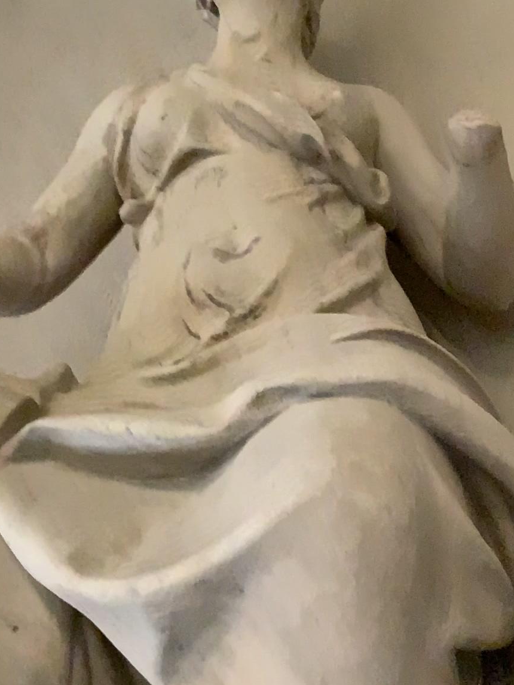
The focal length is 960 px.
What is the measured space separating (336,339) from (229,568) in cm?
54

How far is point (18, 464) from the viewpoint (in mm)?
1407

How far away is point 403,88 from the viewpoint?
2.93m

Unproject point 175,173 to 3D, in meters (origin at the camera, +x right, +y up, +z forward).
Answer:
(-0.18, 0.38, 2.15)

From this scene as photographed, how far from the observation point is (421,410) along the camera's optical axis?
1.23 meters

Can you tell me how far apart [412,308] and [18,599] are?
1.49 meters

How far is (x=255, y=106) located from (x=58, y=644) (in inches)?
51.7

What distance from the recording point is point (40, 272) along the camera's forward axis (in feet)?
7.24

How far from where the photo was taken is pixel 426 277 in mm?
2402

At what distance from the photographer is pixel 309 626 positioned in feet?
3.39

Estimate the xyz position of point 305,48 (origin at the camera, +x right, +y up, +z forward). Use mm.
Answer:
(155, 946, 3085)

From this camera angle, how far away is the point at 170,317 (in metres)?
1.89

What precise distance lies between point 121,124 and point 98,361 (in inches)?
28.3

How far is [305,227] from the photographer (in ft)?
6.43

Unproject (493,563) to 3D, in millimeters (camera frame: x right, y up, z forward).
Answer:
(308, -288, 1255)

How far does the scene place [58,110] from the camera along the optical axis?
3154mm
